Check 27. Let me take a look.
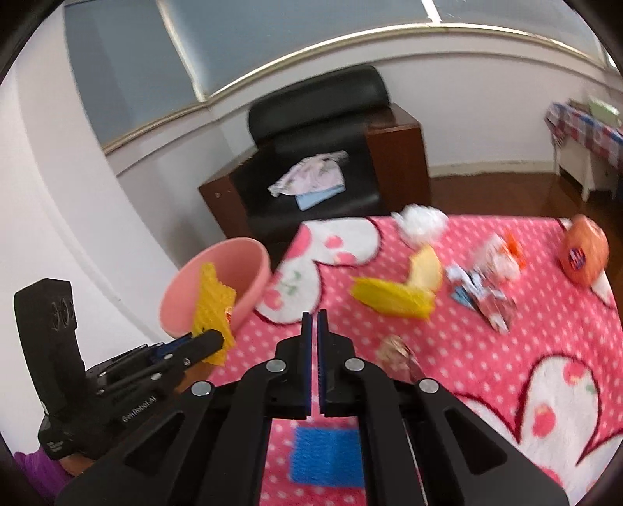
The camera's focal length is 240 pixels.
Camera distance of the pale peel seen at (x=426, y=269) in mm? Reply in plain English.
Maybe 268 millimetres.
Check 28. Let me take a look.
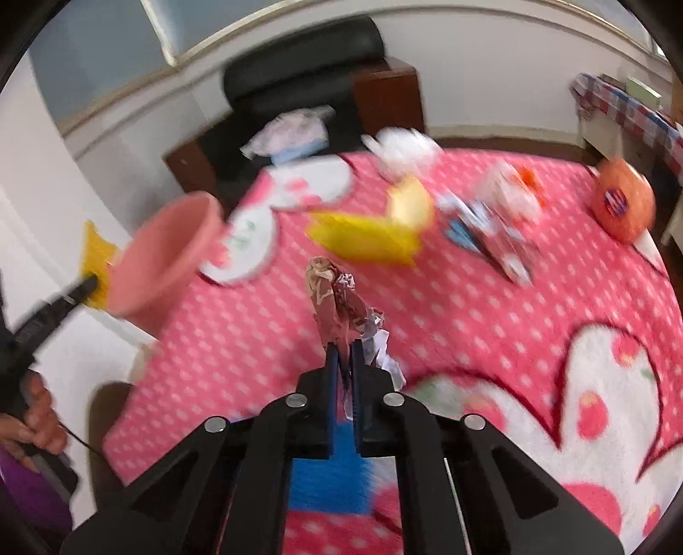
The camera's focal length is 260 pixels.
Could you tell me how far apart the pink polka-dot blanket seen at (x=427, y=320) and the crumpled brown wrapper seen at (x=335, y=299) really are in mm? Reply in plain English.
I'd say 73 millimetres.
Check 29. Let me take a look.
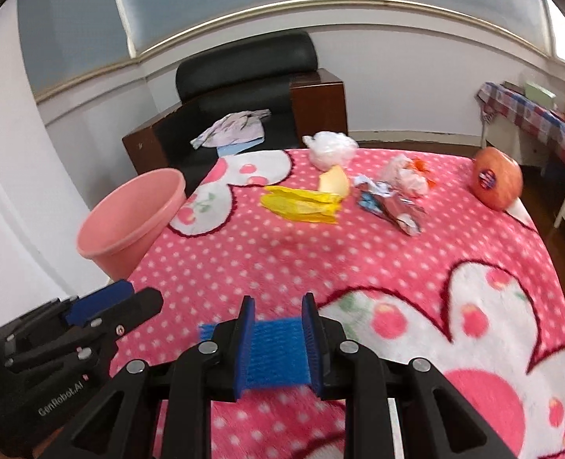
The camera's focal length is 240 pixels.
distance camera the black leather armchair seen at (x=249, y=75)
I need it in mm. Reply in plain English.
Looks like 1110 millimetres.
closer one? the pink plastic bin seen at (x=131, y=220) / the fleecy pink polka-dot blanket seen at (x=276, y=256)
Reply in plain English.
The fleecy pink polka-dot blanket is nearer.
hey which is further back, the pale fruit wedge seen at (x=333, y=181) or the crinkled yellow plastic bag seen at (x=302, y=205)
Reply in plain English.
The pale fruit wedge sits farther back.
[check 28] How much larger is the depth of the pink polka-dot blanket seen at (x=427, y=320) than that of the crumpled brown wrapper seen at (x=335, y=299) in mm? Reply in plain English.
Something like 37 millimetres.
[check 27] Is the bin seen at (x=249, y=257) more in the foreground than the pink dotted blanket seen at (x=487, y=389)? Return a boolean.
False
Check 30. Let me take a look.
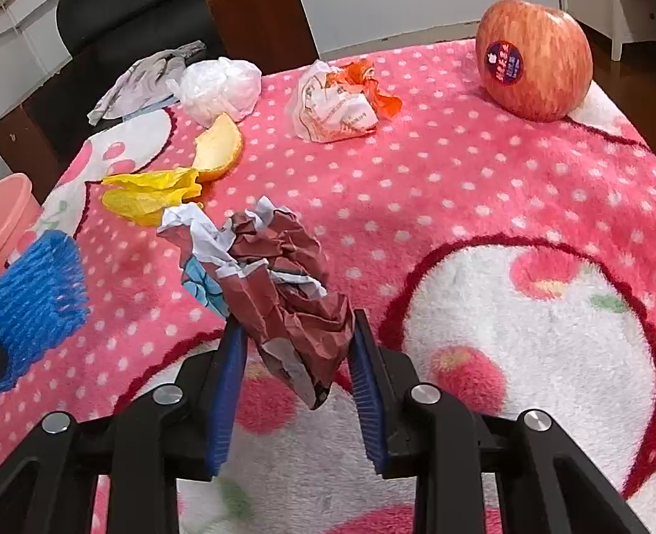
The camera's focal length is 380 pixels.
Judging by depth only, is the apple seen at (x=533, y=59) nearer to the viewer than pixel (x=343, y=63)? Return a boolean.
True
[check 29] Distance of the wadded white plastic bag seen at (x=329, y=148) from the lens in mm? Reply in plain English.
About 308 millimetres.
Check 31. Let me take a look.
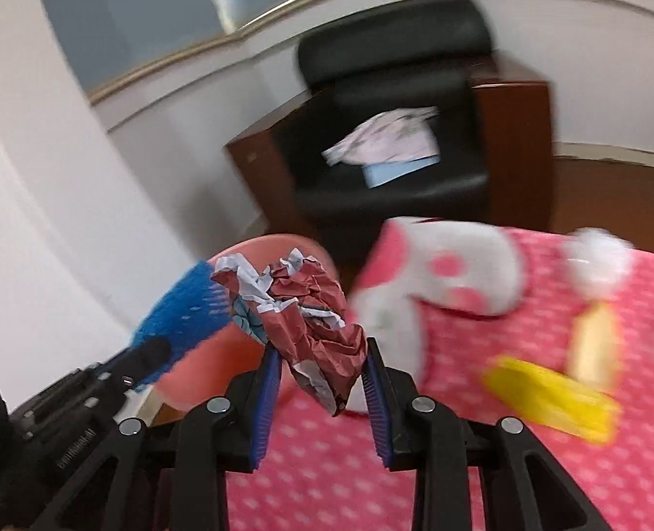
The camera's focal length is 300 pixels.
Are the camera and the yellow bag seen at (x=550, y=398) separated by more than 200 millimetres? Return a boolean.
False
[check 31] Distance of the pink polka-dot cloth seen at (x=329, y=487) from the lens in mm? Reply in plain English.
Somewhere near 165 millimetres.
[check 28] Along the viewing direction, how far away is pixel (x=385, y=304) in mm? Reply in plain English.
I'd say 188 millimetres.
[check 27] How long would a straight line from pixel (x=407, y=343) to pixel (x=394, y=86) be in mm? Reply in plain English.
About 1417 millimetres, straight-line.
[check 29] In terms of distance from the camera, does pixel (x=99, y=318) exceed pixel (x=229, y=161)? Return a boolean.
False
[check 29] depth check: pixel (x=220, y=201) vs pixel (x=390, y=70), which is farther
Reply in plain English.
Farther: pixel (x=390, y=70)
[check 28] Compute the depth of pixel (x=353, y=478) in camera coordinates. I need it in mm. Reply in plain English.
105 millimetres.
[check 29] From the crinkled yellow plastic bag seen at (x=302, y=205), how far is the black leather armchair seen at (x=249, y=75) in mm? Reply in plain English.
I'd say 1188 millimetres.
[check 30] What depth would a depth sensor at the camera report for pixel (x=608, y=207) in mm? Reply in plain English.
It's roughly 152 millimetres from the lens.
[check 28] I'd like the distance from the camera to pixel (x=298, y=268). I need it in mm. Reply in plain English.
I'd estimate 233 millimetres.
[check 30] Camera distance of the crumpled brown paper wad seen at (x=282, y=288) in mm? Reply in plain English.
That's 120 millimetres.
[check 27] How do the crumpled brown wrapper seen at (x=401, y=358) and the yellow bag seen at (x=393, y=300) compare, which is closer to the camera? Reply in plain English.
Pretty sure it's the crumpled brown wrapper.
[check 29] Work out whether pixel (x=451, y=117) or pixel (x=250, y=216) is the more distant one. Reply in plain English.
Pixel (x=451, y=117) is the farther one.
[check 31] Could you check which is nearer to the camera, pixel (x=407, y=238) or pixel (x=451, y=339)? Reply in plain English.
Pixel (x=451, y=339) is closest.
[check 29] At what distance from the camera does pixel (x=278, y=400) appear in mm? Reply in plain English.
Close to 140 millimetres.
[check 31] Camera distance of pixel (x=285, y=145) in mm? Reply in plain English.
That's 831 millimetres.
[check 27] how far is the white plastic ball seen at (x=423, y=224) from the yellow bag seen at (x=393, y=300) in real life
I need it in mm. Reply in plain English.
Just about 106 millimetres.
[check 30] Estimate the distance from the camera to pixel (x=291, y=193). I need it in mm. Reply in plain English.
226 millimetres or so.
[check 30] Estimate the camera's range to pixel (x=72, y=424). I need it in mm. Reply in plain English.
65 millimetres from the camera.
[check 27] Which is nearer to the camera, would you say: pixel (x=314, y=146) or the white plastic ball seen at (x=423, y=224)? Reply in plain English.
That would be the white plastic ball seen at (x=423, y=224).
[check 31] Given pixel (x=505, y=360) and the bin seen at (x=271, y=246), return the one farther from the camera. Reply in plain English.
That's the bin seen at (x=271, y=246).
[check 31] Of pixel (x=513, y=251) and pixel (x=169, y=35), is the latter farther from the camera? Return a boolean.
True
